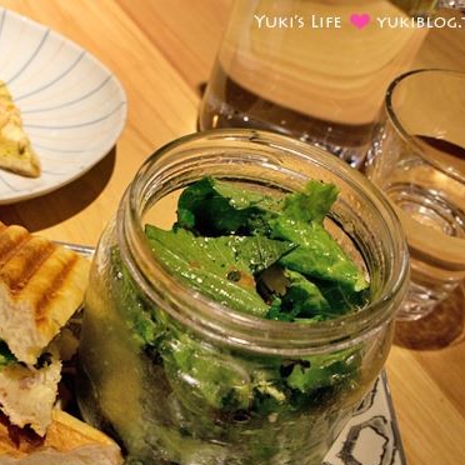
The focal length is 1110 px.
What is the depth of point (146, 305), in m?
0.343
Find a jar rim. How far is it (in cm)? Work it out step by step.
Position in the image: (243, 321)
Edges: (118, 229), (403, 291)
Apparent size = √((403 − 118)² + (291 − 229)²) = 292 px
Real size ≈ 8.8 cm
Distance from the camera = focal length × real size ÷ apparent size = 1110 × 8.8 ÷ 292 = 33.5 cm
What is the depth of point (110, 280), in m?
0.359
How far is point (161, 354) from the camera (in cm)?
33.9
